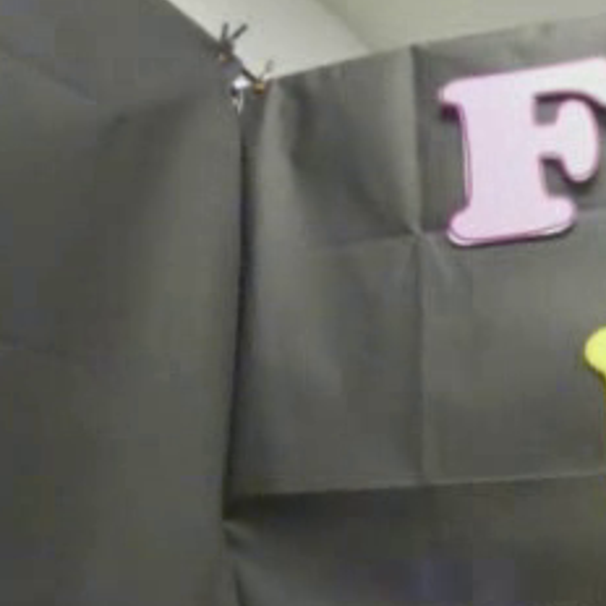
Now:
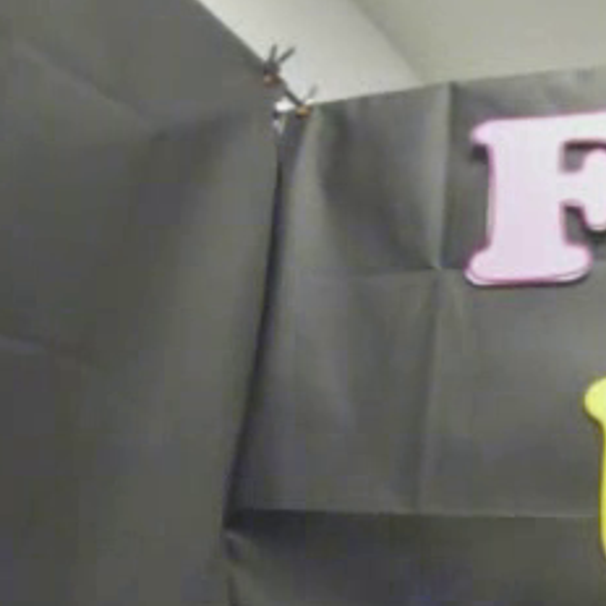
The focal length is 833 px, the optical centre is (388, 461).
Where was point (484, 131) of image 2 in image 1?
[451, 91]
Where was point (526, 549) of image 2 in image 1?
[540, 512]
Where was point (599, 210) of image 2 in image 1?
[578, 160]
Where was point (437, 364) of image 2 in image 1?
[428, 328]
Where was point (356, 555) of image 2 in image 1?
[364, 533]
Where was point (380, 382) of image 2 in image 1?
[369, 354]
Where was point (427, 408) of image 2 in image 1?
[421, 377]
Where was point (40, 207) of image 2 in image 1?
[0, 199]
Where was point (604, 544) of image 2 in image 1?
out of view
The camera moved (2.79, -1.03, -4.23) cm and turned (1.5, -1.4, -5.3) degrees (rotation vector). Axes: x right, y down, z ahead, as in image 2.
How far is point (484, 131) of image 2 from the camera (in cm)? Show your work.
Match in image 1: (451, 91)
Lens distortion: too large to triangulate
Estimated depth: about 131.7 cm
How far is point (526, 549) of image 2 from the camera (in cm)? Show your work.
Match in image 1: (540, 512)
Lens distortion: too large to triangulate
Estimated depth: about 108.7 cm
